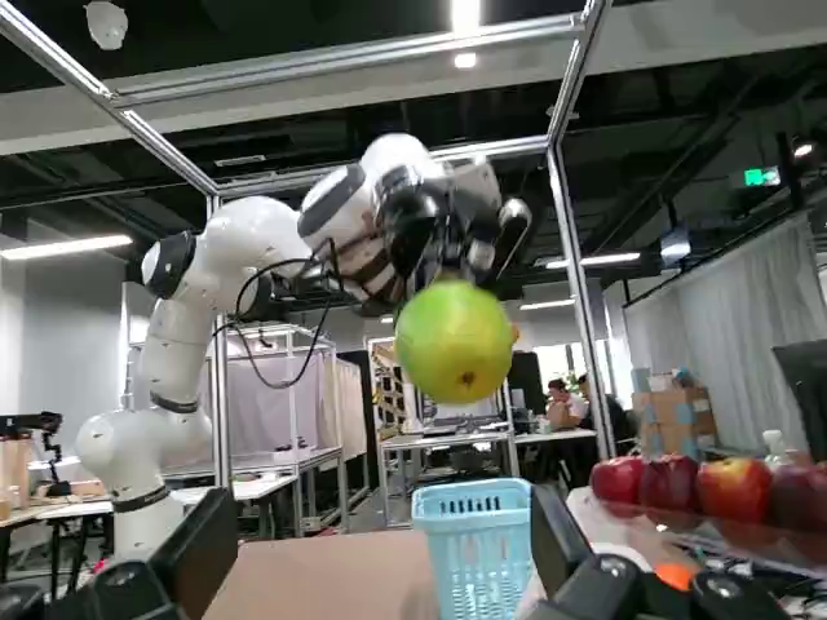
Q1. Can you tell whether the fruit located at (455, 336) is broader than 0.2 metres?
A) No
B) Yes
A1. A

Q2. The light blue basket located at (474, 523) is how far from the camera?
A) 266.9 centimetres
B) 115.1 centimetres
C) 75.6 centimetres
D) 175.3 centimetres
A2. C

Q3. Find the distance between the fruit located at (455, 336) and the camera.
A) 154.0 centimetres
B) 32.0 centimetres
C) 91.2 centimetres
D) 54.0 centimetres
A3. B

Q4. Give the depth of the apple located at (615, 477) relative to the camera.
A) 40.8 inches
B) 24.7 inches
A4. B

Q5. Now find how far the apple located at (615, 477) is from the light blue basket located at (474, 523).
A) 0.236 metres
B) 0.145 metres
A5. A

